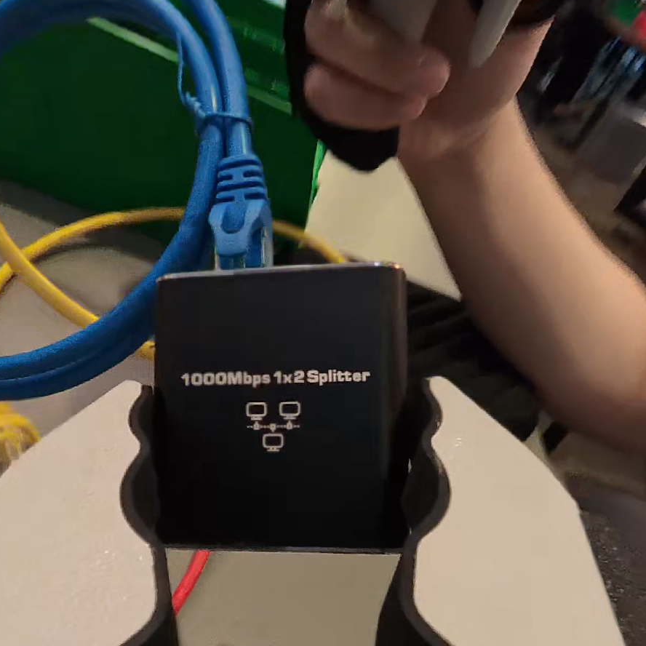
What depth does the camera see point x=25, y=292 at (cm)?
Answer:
28.5 centimeters
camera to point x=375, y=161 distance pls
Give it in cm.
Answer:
25.1 centimeters
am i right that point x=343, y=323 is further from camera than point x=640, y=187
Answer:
no
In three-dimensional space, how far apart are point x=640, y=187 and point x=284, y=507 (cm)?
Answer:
81.9 centimeters
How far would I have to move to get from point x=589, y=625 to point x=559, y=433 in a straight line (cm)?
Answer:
57.8 centimeters
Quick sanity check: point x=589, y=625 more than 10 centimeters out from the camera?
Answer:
no
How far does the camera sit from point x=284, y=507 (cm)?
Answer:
11.0 centimeters
